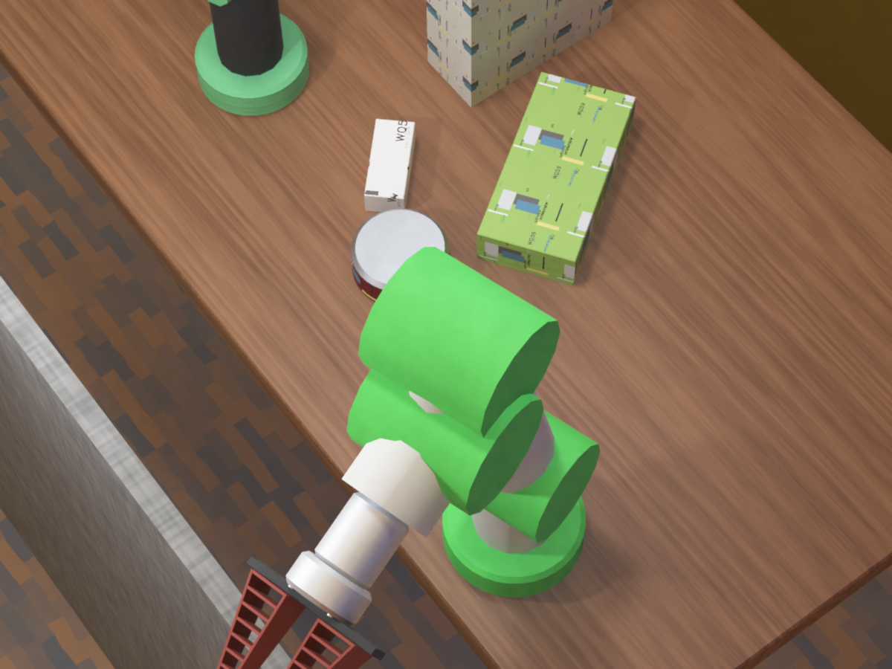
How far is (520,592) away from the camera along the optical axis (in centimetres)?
173.6

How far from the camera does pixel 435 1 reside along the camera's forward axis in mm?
1921

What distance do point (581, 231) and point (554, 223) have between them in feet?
0.082

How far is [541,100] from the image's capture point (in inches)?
76.49

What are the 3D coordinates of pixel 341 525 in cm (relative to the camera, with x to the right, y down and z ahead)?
(-6.7, 12.2, 140.0)

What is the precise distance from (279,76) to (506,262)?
10.78 inches

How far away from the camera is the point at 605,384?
6.050 ft

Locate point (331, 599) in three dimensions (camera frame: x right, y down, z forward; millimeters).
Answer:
(-73, 168, 1384)

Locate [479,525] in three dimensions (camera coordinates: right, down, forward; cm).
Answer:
(2.6, 15.0, 171.9)

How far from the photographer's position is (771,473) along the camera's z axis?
1.801m

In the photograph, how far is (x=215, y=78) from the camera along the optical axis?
1.965m

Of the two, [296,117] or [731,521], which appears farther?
[296,117]

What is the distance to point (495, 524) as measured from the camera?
1691 millimetres

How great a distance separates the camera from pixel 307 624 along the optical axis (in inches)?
96.37

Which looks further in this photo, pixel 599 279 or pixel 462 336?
pixel 599 279

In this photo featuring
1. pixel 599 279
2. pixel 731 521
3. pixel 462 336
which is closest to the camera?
pixel 462 336

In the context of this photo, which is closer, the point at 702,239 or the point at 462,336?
the point at 462,336

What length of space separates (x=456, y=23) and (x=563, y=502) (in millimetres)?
482

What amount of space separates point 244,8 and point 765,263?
1.652 ft

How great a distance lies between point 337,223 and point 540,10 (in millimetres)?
262

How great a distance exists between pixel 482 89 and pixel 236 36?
229mm

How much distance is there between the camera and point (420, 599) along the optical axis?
2461mm

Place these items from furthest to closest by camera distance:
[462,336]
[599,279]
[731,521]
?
[599,279]
[731,521]
[462,336]
